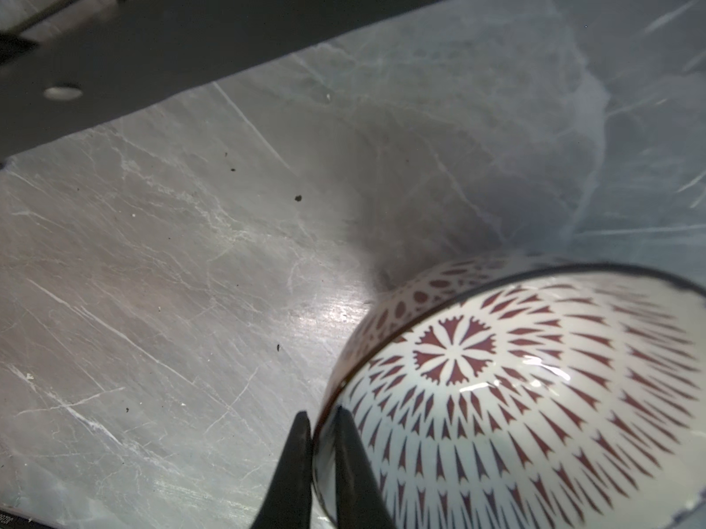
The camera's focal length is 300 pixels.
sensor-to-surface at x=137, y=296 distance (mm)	163
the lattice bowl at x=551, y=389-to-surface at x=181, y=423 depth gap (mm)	69
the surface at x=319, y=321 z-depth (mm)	154
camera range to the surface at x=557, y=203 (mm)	120
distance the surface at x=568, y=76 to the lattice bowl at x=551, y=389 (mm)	109
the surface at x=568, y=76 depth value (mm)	105
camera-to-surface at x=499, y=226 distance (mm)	126
